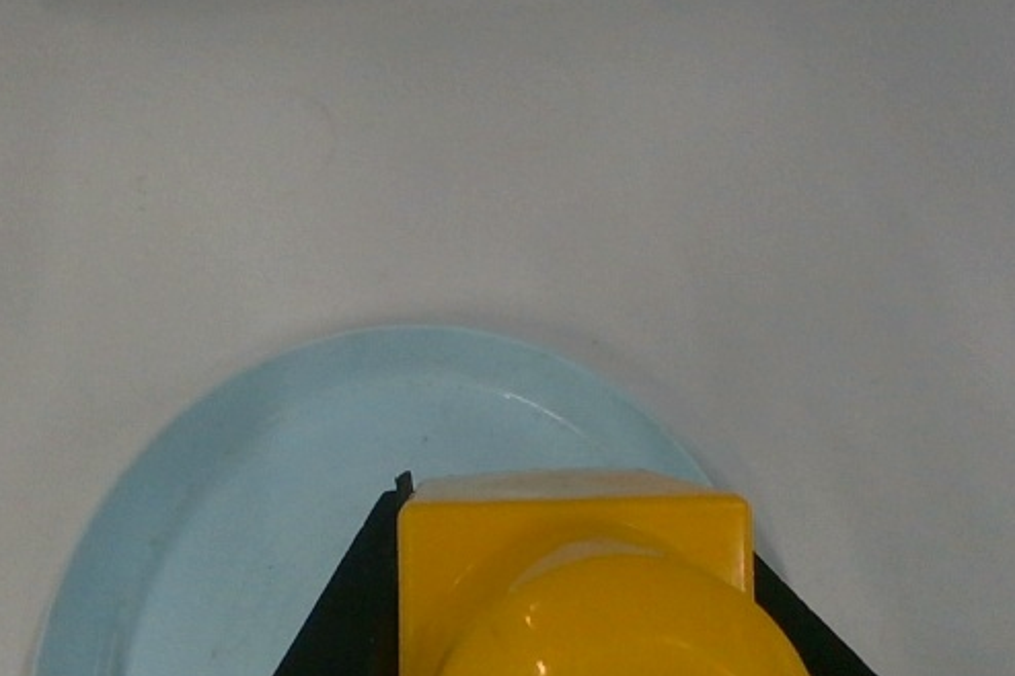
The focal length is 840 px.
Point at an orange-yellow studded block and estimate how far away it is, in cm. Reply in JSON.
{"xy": [592, 660], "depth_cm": 6.0}
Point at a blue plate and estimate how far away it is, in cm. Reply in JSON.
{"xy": [204, 561], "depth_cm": 22.7}
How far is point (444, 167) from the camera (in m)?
0.303
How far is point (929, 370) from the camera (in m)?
0.261
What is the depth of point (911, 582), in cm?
22.9
